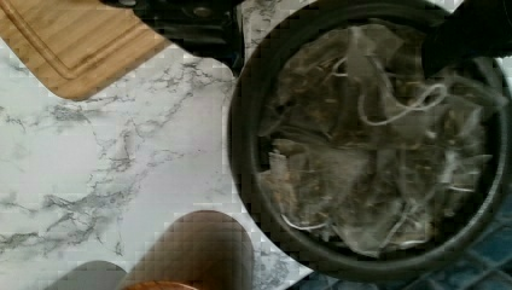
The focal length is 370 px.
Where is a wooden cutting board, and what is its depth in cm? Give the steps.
Pixel: (80, 41)
Opposite edges: (13, 50), (160, 50)
Apparent span = 160 − 13 = 147 px
True span ≈ 12.3 cm
Depth = focal length × true span ÷ apparent span = 370 × 12.3 ÷ 147 = 31.0 cm
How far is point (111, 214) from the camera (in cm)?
34.3
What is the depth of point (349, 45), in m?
0.19
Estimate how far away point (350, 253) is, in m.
0.20
